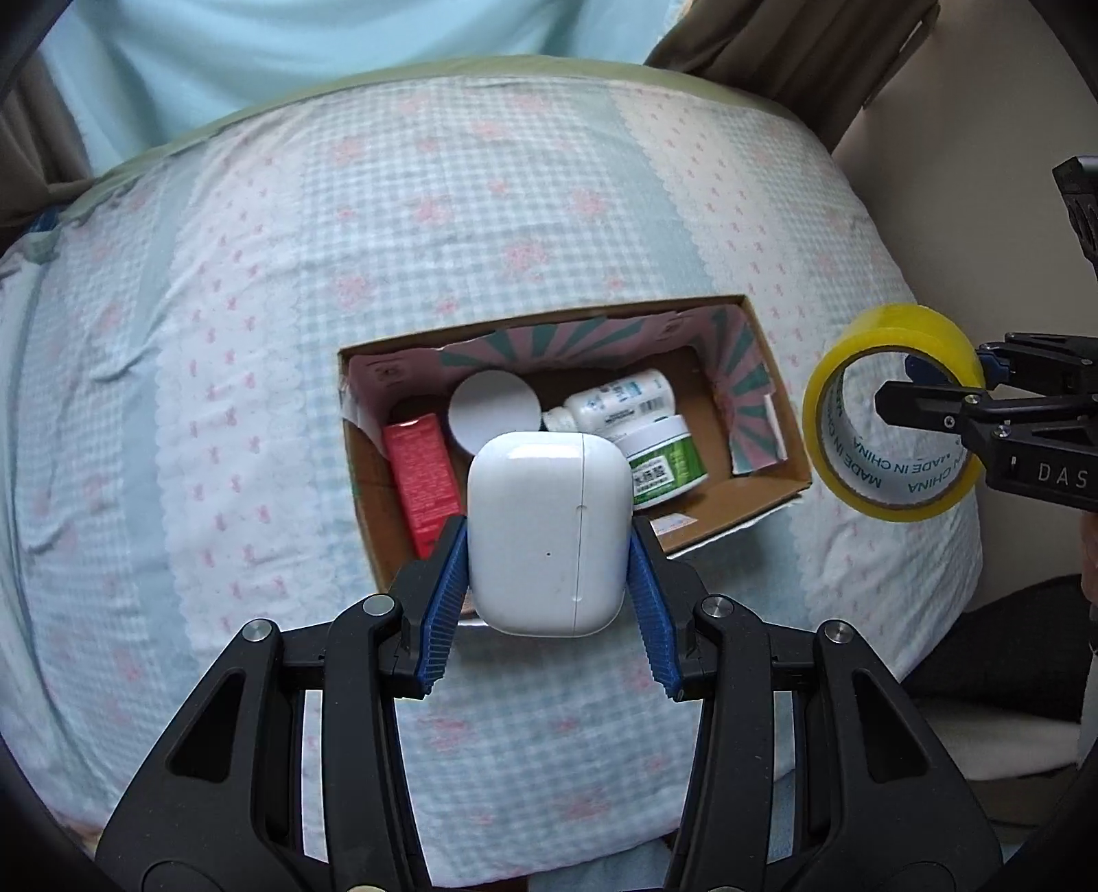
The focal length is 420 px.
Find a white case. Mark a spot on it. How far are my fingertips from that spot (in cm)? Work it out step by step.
Where the fingertips would meet: at (549, 530), depth ≈ 13.1 cm
White case: at (550, 499), depth ≈ 10.3 cm
Forward = object depth - fingertip depth = 10.3 - 13.1 = -2.8 cm
Right of the fingertips ≈ 0.0 cm
Down from the fingertips ≈ -1.5 cm
Total distance = √(forward² + right² + down²) = √((-2.8)² + 0.0² + (-1.5)²) = 3.2 cm
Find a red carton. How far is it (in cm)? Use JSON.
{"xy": [425, 478], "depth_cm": 28.1}
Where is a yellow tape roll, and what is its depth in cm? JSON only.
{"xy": [905, 487], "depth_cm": 15.1}
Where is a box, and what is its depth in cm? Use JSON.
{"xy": [729, 499], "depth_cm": 30.2}
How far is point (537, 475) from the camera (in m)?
0.103
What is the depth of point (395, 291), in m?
0.351
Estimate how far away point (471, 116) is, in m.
0.418
